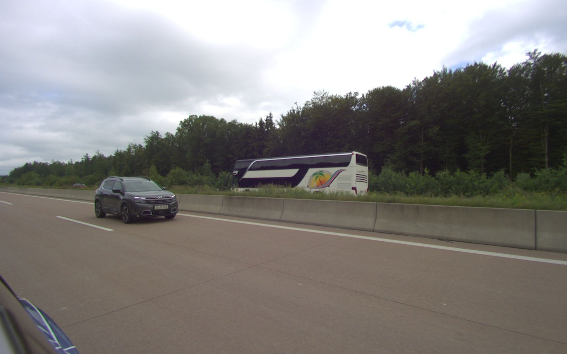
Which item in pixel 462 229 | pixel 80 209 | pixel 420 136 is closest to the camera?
pixel 462 229

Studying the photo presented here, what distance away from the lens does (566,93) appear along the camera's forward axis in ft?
154

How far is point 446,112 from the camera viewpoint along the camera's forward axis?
56.7 m

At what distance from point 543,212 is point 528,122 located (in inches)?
2507

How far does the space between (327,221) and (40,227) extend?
9482mm

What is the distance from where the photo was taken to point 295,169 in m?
25.2

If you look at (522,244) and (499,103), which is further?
(499,103)

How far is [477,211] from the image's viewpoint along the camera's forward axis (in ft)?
22.7

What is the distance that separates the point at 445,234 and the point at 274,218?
18.2 ft

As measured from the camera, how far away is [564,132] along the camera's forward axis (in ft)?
157

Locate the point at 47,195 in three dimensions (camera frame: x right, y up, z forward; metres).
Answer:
(-25.95, -2.10, 33.00)

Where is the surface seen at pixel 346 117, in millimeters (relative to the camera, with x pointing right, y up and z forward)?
(15881, 13374, 69796)

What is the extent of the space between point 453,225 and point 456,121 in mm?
57971

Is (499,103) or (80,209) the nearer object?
(80,209)

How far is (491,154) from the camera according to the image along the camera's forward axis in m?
60.6

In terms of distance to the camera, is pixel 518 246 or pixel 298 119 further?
pixel 298 119

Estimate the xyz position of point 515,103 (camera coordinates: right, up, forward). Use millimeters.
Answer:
(43766, 13040, 54471)

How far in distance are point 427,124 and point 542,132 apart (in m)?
18.6

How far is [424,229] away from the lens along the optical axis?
7570mm

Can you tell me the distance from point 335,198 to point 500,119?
197 ft

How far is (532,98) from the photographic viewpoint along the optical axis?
50449 mm

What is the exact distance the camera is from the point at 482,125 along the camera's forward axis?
2258 inches

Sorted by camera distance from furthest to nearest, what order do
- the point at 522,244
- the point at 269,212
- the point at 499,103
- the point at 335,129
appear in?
the point at 335,129, the point at 499,103, the point at 269,212, the point at 522,244
